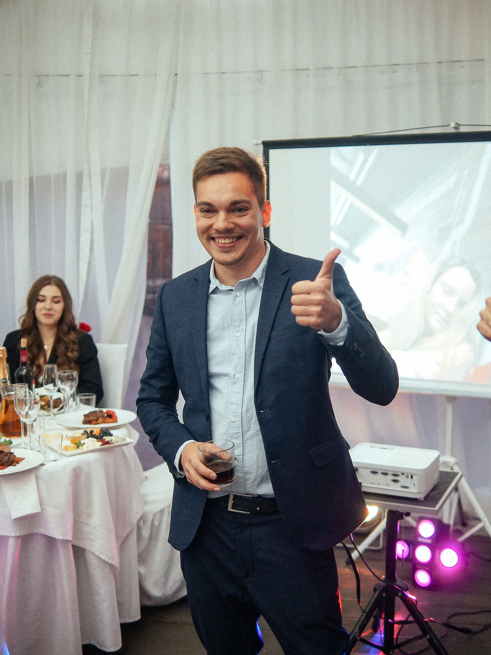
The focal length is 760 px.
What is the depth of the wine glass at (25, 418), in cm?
264.9
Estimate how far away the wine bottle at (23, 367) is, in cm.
304.1
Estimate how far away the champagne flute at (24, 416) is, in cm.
264.9
